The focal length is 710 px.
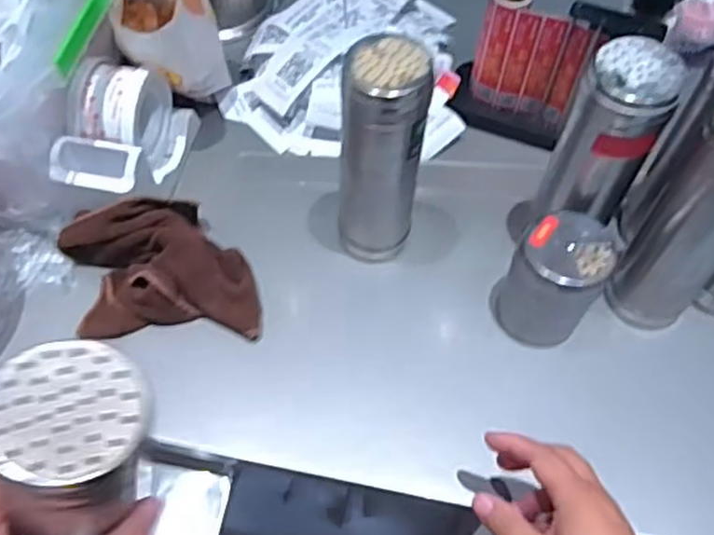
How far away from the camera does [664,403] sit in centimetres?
68.5

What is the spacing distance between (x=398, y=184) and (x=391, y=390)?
0.184 m

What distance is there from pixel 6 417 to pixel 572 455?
33.5 centimetres

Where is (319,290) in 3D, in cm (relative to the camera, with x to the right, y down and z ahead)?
(-3.5, 2.0, 63.6)

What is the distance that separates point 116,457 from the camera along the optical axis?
0.257 meters

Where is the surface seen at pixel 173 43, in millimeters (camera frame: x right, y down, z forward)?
(-157, -191, 601)

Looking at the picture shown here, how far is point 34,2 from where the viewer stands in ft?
1.694

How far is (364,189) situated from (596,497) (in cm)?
27.6

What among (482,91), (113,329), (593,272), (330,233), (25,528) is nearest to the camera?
(25,528)

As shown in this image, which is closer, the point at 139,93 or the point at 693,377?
the point at 139,93

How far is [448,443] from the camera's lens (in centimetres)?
61.3

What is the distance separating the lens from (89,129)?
598mm

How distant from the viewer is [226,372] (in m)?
0.596

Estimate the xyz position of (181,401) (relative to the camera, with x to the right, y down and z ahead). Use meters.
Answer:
(-0.145, 0.110, 0.574)

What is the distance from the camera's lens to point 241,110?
718 mm

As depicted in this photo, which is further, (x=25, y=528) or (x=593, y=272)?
(x=593, y=272)

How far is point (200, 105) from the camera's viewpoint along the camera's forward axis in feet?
2.345

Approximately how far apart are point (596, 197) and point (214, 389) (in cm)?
33.9

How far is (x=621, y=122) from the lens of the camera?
503 mm

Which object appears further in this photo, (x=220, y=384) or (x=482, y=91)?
(x=482, y=91)

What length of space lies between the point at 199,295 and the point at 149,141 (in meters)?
0.169

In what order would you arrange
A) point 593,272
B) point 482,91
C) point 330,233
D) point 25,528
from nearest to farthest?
point 25,528 → point 593,272 → point 330,233 → point 482,91

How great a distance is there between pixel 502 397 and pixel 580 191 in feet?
0.617
